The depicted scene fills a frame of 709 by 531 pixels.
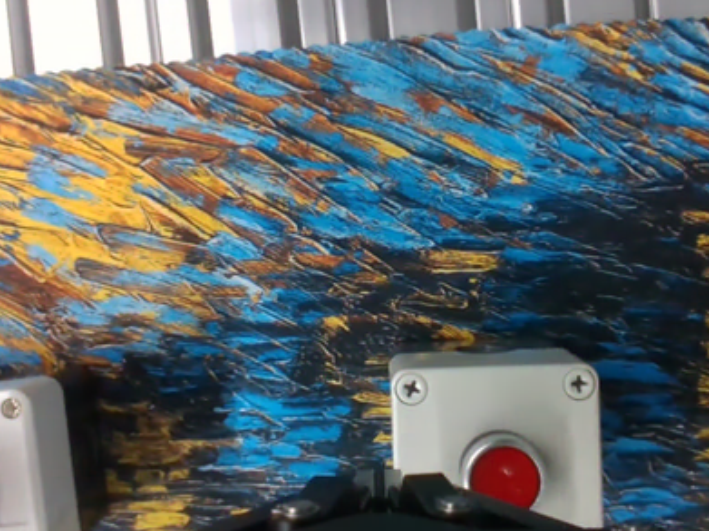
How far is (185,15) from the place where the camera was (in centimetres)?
37.2

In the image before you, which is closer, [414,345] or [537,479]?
[537,479]

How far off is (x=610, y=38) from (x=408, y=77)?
0.300 feet

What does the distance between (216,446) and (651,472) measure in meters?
0.20

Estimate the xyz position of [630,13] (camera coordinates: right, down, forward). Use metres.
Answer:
(0.125, -0.114, 0.365)

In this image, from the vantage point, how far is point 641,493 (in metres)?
0.37

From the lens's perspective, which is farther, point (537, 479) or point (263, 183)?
point (263, 183)

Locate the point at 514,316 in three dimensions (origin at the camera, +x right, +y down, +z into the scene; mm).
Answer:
(73, 23, 369)

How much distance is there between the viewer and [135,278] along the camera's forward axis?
1.228ft

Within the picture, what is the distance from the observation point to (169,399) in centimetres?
37.5

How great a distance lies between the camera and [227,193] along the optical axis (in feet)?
1.22

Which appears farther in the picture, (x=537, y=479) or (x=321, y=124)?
(x=321, y=124)

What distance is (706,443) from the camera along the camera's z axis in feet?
1.21

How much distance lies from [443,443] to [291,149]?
15.3cm

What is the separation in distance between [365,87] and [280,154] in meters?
0.05

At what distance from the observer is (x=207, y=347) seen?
0.37 meters

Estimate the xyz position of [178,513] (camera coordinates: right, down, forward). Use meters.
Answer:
(-0.079, 0.112, 0.376)

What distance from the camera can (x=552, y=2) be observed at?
14.42 inches

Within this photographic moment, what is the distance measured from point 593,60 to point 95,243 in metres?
0.24

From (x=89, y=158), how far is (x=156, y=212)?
3.8cm

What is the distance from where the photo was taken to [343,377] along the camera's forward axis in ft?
1.22
